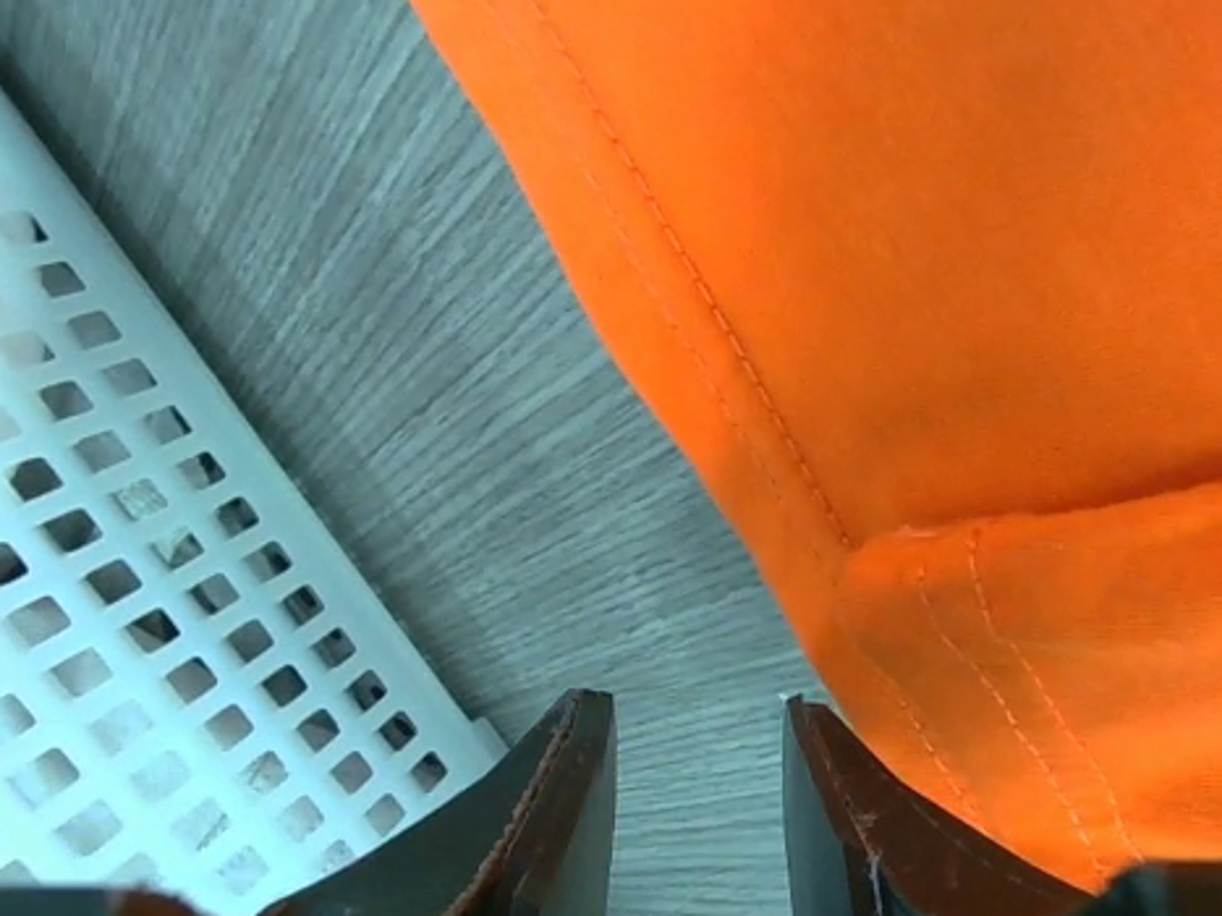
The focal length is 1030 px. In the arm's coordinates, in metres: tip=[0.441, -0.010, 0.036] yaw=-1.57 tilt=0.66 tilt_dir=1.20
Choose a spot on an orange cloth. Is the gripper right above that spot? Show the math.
Orange cloth: at (1087, 310)
Going straight down, the gripper lands at: (773, 642)
Error right in the image ≈ 0.037 m
Error up in the image ≈ 0.065 m
Image right, in the arm's axes = (cos(yaw), sin(yaw)) = (cos(-1.57), sin(-1.57)) = (0.001, -1.000)
Image up, in the arm's axes = (-sin(yaw), cos(yaw)) = (1.000, 0.001)
Move = error right * image right + error up * image up = 0.037 * (0.001, -1.000) + 0.065 * (1.000, 0.001) = (0.065, -0.037) m
Target = tip + move = (0.441, -0.010) + (0.065, -0.037) = (0.506, -0.047) m
Length of the move = sqrt(0.065^2 + (-0.037)^2) = 0.075 m
Lined up (within 0.02 m)? 0.075 >= 0.02, so no
